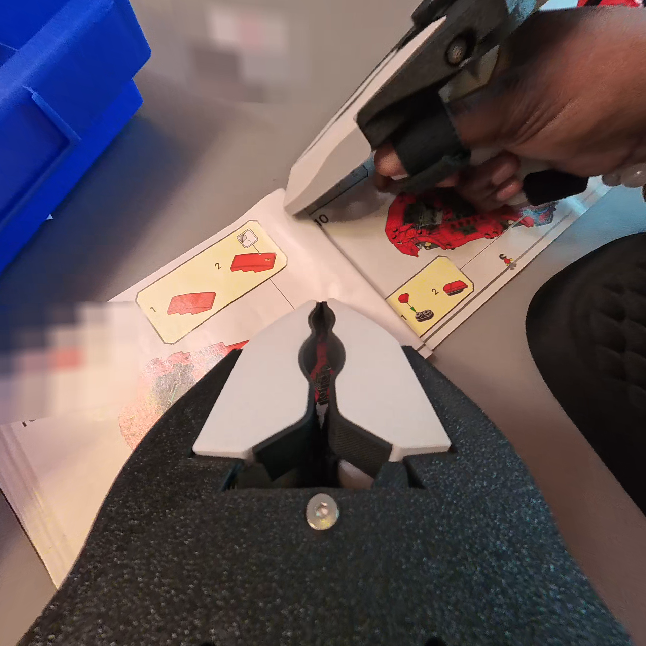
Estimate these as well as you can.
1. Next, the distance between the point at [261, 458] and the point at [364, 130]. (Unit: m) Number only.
0.121
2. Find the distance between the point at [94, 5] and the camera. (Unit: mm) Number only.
116
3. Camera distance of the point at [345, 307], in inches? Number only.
4.7
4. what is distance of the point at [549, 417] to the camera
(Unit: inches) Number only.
5.5
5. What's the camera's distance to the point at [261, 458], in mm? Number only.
65
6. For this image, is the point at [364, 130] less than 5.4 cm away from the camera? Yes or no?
No
